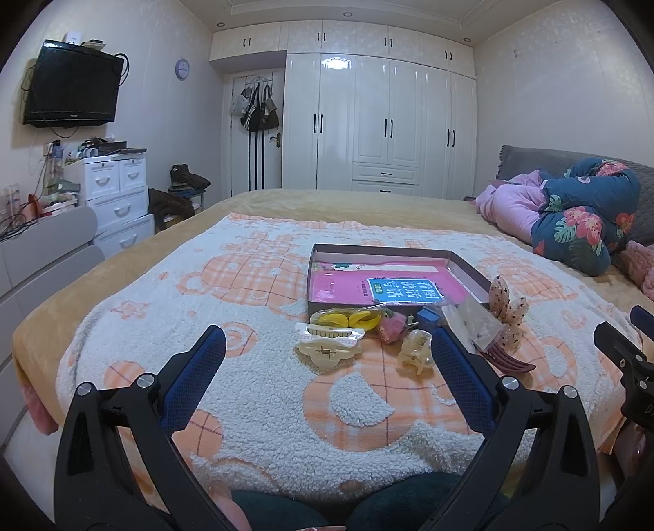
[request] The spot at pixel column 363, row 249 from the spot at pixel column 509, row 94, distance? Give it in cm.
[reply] ~282.0 cm
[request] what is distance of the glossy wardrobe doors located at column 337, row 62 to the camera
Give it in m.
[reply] ~2.270 m
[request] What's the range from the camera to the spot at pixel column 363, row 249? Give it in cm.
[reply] ~51.4 cm
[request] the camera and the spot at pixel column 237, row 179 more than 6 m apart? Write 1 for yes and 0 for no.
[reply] 0
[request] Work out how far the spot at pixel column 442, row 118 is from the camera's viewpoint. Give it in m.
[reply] ~2.479 m
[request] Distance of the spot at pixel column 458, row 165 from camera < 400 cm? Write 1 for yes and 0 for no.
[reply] 1
